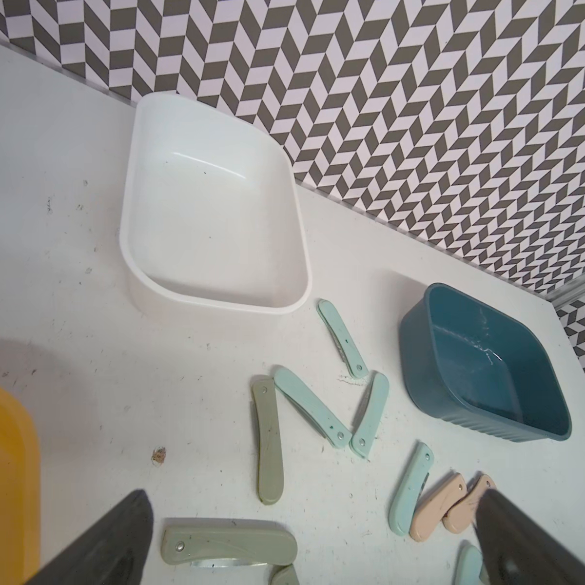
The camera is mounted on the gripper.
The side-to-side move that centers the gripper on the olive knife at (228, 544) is 2.1 inches left.
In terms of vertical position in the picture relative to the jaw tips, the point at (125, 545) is further down.
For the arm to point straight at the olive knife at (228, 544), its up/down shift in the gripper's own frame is 6.4 inches down.
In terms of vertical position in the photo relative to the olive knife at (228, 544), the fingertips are further up.
